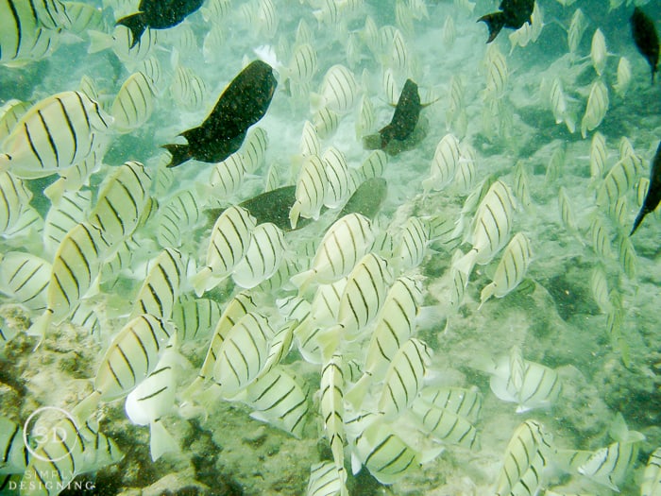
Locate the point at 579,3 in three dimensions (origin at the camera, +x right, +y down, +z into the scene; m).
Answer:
(8.51, -8.36, 12.41)

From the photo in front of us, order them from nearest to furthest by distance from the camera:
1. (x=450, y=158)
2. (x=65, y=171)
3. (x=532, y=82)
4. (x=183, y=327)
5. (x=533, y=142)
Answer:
1. (x=65, y=171)
2. (x=183, y=327)
3. (x=450, y=158)
4. (x=533, y=142)
5. (x=532, y=82)

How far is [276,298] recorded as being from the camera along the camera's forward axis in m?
5.36

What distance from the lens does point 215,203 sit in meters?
6.30

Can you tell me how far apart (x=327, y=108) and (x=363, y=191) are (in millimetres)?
1253

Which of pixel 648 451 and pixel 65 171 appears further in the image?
pixel 648 451

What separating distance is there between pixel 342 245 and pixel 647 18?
2.92 meters

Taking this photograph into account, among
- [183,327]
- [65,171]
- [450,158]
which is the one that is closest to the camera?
[65,171]

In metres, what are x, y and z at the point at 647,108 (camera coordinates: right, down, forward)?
(8.09, -3.57, 9.27)

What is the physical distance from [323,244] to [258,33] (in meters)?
10.2

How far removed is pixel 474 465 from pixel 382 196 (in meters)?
3.58

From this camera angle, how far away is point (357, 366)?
3346 mm

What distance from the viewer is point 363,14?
1656cm

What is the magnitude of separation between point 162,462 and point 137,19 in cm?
377

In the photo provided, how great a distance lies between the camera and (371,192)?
5.39m

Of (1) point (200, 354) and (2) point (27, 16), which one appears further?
(1) point (200, 354)

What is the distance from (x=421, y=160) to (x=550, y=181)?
4145mm

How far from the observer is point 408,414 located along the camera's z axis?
12.3 ft

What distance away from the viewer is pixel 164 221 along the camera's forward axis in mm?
4754

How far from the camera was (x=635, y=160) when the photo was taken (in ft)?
15.0

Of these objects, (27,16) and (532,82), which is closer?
(27,16)

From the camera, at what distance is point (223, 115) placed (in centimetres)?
255

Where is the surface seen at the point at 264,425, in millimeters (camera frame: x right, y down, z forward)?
(-588, 1591, 3252)
